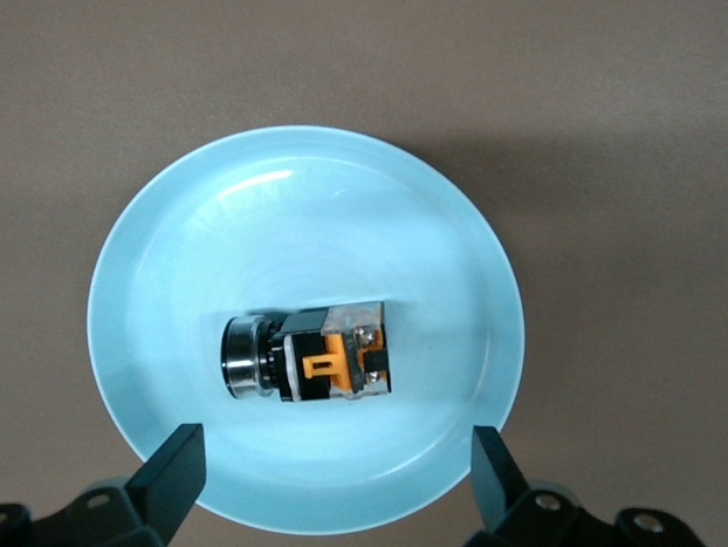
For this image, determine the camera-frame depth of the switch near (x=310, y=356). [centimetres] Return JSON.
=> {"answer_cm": 17.6}
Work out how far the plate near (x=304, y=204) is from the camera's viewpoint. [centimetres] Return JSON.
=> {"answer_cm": 19.2}
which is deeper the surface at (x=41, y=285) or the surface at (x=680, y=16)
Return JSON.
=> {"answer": "surface at (x=41, y=285)"}
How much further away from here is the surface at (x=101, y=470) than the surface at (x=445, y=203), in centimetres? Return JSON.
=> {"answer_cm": 4.8}
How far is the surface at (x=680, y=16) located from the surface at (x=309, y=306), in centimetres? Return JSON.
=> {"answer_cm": 18.9}
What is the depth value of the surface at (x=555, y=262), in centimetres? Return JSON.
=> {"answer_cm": 20.1}
